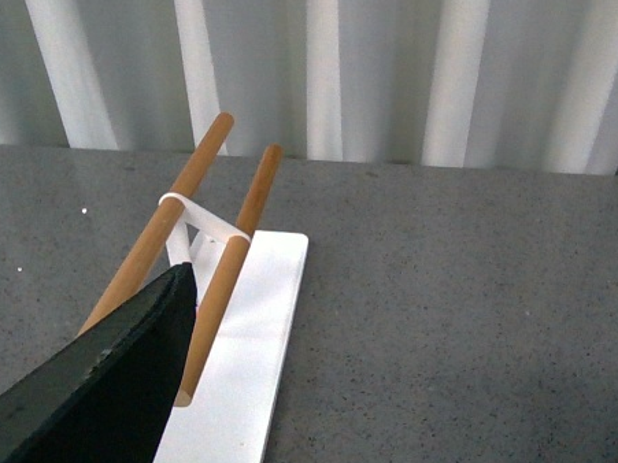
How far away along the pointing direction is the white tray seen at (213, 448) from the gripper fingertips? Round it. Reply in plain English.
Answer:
The approach depth from the fingertips to the white tray seen at (213, 448) is about 0.14 m.
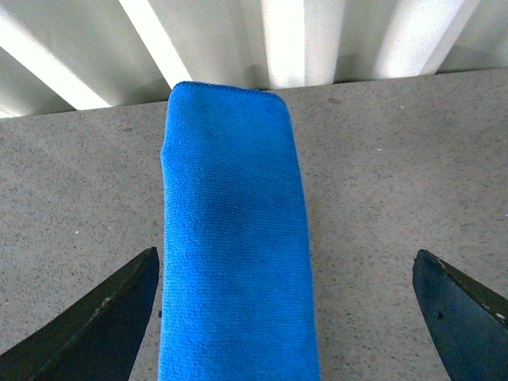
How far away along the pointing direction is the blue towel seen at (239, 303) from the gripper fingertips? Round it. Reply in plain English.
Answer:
The approach depth from the fingertips to the blue towel seen at (239, 303) is about 0.06 m.
